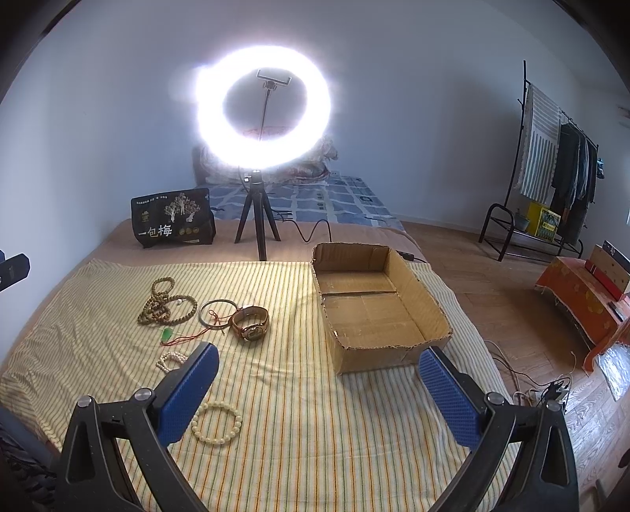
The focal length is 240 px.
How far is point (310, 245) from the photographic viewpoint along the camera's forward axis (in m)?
0.624

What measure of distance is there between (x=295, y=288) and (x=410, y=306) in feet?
0.704

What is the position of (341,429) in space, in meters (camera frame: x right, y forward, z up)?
(0.028, 0.237, -0.179)

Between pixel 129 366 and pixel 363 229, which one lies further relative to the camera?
pixel 363 229

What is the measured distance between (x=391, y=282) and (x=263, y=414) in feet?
1.164

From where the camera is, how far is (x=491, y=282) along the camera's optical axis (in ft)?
3.919

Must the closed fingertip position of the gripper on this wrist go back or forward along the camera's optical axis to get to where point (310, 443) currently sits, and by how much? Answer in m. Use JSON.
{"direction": "forward", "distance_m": 0.091}

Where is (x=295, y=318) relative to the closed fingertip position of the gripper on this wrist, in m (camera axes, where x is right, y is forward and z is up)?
(-0.035, 0.260, -0.035)

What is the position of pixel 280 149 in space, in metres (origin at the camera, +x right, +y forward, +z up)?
(-0.075, 0.459, 0.262)

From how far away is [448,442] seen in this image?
0.213 meters

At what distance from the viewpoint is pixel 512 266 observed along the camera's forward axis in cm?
142.3

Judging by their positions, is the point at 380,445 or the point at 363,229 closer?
the point at 380,445

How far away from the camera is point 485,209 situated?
1.784 m

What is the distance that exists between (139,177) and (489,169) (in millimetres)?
2431

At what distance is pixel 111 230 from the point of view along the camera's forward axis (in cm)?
59.9

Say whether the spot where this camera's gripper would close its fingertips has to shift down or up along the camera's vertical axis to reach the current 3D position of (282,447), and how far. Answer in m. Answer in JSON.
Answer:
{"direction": "down", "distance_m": 0.153}

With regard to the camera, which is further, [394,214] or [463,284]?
[394,214]

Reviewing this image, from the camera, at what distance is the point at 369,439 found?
226mm

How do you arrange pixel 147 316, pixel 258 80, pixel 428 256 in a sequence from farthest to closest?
1. pixel 428 256
2. pixel 258 80
3. pixel 147 316

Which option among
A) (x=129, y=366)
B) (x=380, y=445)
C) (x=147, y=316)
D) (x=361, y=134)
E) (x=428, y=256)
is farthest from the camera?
(x=361, y=134)

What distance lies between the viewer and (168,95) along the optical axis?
0.708 metres

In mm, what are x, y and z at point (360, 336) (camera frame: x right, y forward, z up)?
(68, 358, -96)

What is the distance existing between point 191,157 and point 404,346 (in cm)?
136.5

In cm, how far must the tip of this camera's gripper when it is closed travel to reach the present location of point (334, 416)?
18.2

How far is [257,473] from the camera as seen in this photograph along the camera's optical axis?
0.599 feet

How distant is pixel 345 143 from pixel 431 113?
74.0 centimetres

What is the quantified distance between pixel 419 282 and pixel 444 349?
122 millimetres
